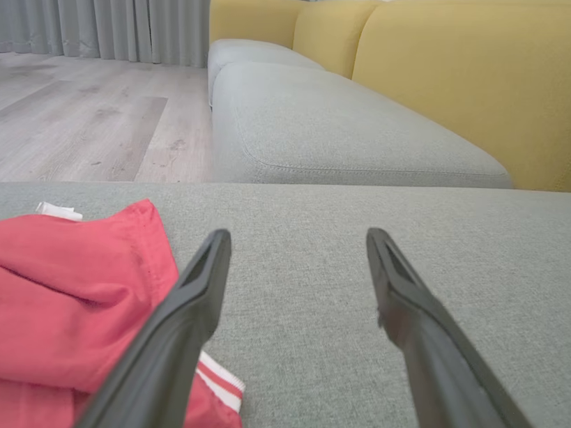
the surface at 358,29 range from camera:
1.50m
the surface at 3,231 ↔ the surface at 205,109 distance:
1.96m
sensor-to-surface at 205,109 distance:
2.02m
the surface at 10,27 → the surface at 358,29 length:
3.04m
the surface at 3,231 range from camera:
0.18m
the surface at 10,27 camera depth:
2.83m
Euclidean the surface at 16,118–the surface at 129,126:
0.48m
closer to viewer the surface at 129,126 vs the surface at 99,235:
the surface at 99,235
